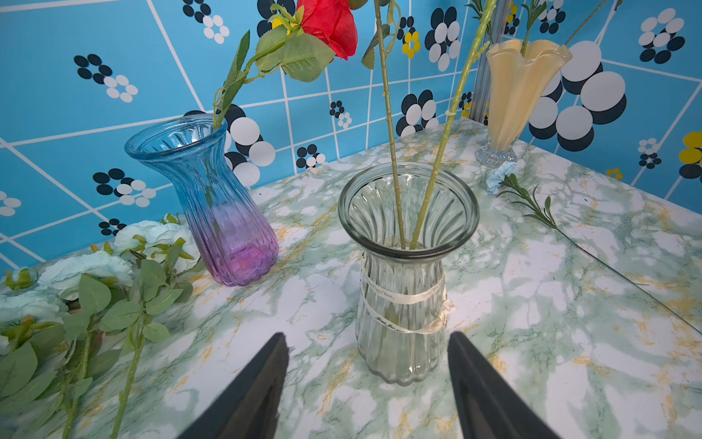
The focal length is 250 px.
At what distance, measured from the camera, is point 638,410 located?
0.819 ft

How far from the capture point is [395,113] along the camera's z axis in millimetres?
687

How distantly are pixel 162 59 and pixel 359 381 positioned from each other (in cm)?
53.4

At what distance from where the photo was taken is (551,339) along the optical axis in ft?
0.99

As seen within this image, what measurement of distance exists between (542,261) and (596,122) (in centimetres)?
42.2

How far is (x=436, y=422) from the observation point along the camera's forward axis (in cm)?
25.3

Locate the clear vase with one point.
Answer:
(408, 265)

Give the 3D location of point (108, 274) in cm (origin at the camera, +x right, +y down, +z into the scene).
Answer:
(-36.9, 9.2, 35.6)

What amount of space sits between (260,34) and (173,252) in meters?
0.38

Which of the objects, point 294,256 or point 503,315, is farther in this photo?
point 294,256

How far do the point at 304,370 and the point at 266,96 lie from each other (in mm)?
467

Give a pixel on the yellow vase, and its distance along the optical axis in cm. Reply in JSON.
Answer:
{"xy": [520, 87], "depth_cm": 46.2}

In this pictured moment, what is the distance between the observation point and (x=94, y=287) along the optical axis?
32.9cm

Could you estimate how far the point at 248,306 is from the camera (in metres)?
0.36

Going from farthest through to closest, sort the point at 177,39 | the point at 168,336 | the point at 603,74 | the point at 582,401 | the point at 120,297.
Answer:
1. the point at 603,74
2. the point at 177,39
3. the point at 120,297
4. the point at 168,336
5. the point at 582,401

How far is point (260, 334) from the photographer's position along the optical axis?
329 mm

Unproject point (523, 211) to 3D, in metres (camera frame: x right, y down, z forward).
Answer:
(0.310, 0.009, 0.474)

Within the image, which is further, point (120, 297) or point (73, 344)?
point (120, 297)

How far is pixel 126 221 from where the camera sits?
478 mm
